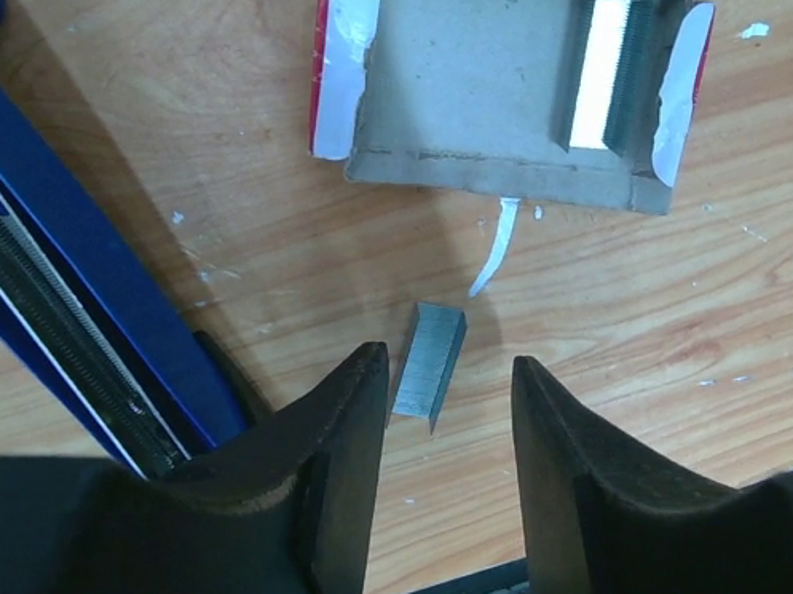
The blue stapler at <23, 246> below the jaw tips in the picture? No.
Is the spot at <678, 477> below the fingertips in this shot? Yes.
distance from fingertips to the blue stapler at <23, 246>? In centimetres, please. The separation between the fingertips and the blue stapler at <23, 246> measures 9.0 cm.
